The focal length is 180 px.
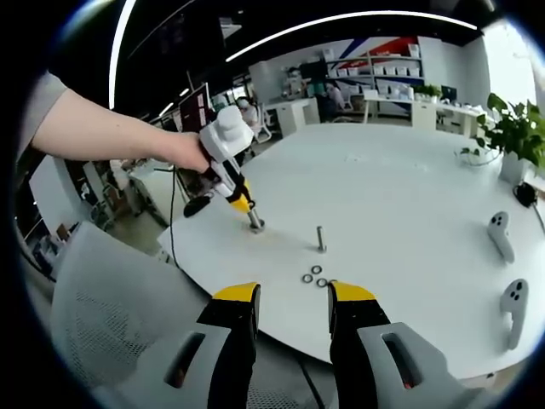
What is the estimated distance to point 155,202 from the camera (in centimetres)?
183.7

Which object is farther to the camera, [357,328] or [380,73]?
[380,73]

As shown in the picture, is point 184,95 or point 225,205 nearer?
point 225,205

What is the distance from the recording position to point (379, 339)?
0.048m

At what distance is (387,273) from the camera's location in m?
0.247

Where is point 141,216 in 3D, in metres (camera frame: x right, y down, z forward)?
(-3.007, 0.214, 2.868)

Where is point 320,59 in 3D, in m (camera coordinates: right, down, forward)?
(0.997, -4.240, 3.876)

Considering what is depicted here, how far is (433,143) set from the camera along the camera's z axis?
0.597 meters

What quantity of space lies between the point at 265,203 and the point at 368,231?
28.8cm

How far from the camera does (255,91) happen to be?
4572mm

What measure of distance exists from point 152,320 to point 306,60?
5.876 m

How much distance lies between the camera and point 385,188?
42.5 cm

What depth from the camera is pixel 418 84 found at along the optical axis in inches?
110.43

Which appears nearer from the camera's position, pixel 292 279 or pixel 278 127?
pixel 292 279

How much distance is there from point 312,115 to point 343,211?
3.722 meters

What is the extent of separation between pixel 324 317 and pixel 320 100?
4.210 meters

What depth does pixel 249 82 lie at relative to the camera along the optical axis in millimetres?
4456
